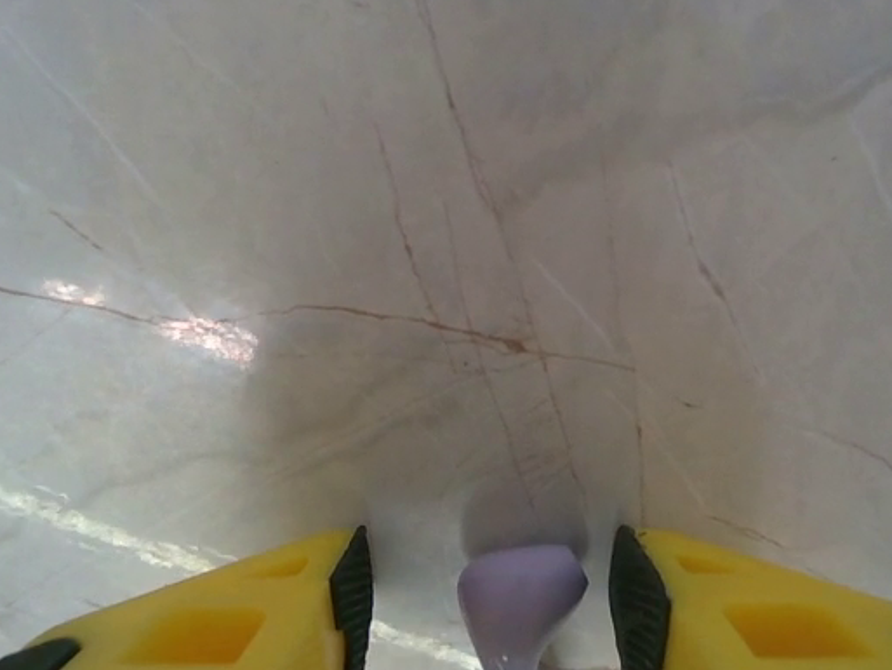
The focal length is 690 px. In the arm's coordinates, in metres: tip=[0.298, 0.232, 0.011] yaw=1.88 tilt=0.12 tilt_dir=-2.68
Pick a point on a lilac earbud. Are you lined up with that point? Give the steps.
Lilac earbud: pixel (517, 592)
Where the gripper would land: (491, 564)
Offset right in the picture ≈ 0.003 m
Offset up in the picture ≈ 0.001 m
Picture right, in the arm's axes = (cos(yaw), sin(yaw)) = (cos(1.88), sin(1.88)) = (-0.304, 0.953)
Picture up, in the arm's axes = (-sin(yaw), cos(yaw)) = (-0.953, -0.304)
Move = offset right · picture right + offset up · picture up = 0.003 · (-0.304, 0.953) + 0.001 · (-0.953, -0.304) = (-0.002, 0.003) m
New position = tip + move = (0.298, 0.232) + (-0.002, 0.003) = (0.296, 0.235) m
Distance to move = √((-0.002)² + 0.003²) = 0.004 m
Lined up (within 0.02 m)? 0.004 < 0.02, so yes
